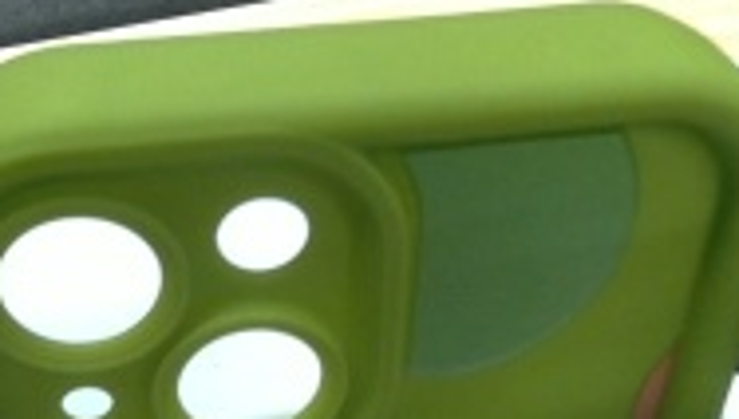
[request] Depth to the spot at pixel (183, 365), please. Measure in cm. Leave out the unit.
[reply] 7.0
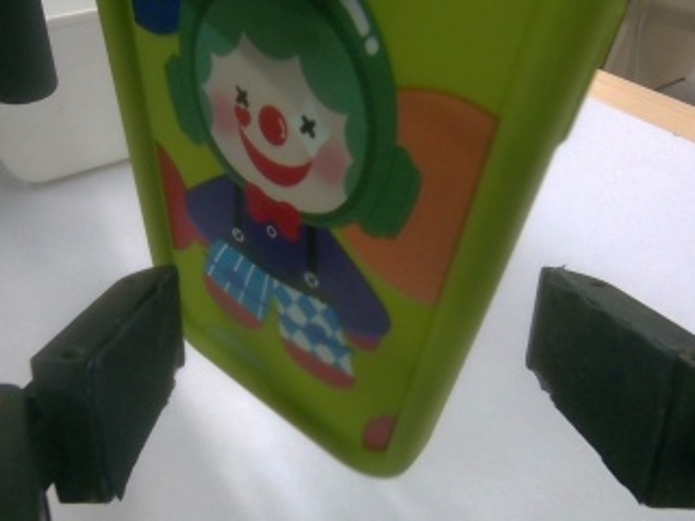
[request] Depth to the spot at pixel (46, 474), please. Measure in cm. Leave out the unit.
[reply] 5.6
